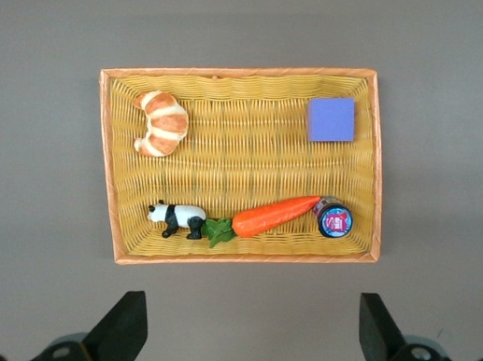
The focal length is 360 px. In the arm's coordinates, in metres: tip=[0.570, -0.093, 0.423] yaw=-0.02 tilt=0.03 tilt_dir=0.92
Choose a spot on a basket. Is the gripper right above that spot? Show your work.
Basket: at (247, 155)
Going straight down, the gripper lands at: (264, 200)
Gap right in the picture ≈ -0.027 m
Gap up in the picture ≈ 0.072 m
Picture right, in the arm's axes = (cos(yaw), sin(yaw)) = (cos(-0.02), sin(-0.02)) = (1.000, -0.020)
Picture up, in the arm's axes = (-sin(yaw), cos(yaw)) = (0.020, 1.000)
Move = gap right * picture right + gap up * picture up = -0.027 * (1.000, -0.020) + 0.072 * (0.020, 1.000) = (-0.026, 0.073) m
New position = tip + move = (0.570, -0.093) + (-0.026, 0.073) = (0.544, -0.020) m
Length of the move = sqrt((-0.026)^2 + 0.073^2) = 0.077 m
Lined up (within 0.02 m)? 0.077 >= 0.02, so no
